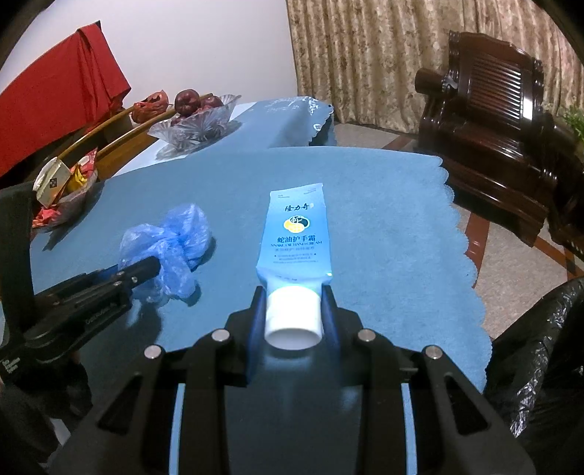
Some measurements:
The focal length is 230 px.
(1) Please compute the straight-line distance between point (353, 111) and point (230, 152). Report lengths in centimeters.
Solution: About 192.3 cm
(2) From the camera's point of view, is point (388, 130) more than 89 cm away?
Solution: Yep
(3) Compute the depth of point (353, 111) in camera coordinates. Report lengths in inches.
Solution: About 72.9 in
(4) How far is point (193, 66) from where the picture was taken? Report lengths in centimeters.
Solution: About 123.2 cm
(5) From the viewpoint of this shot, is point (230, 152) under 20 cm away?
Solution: Nope
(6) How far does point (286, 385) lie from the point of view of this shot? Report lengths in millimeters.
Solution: About 124 mm
